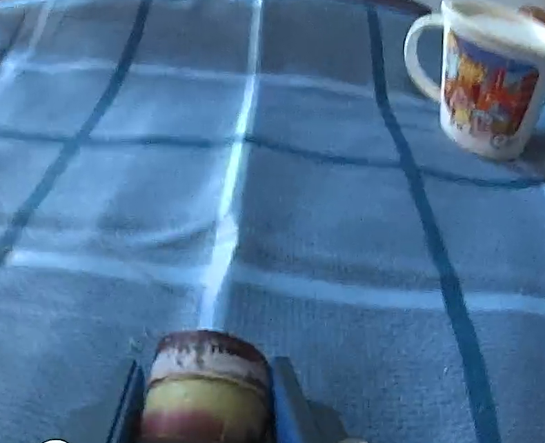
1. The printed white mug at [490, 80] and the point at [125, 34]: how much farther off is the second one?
Approximately 92 millimetres
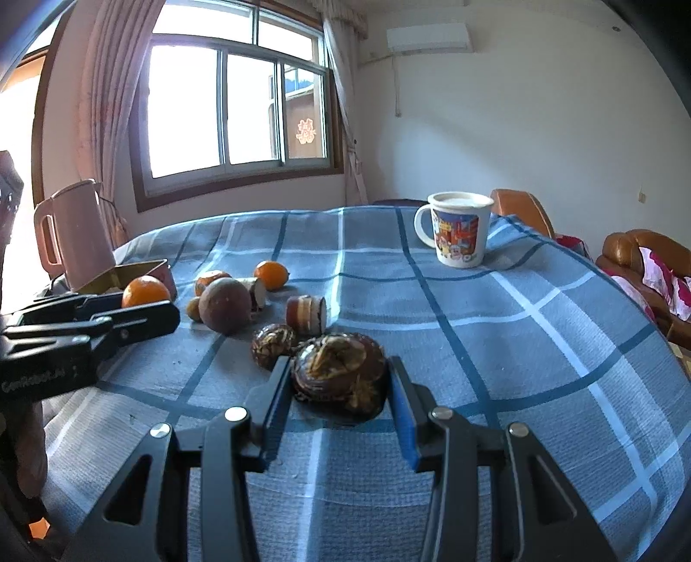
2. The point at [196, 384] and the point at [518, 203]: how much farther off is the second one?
Approximately 866 millimetres
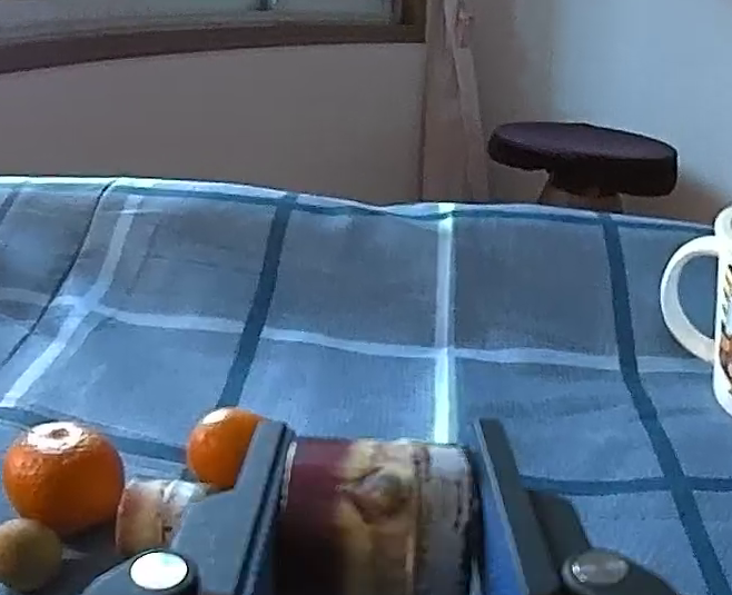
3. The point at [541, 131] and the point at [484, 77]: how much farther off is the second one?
Approximately 438 millimetres
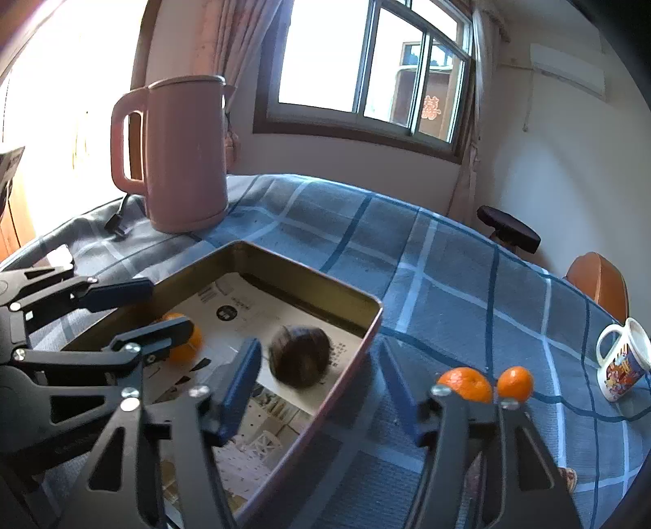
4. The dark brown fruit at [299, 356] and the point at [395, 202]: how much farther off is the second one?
Approximately 189 millimetres
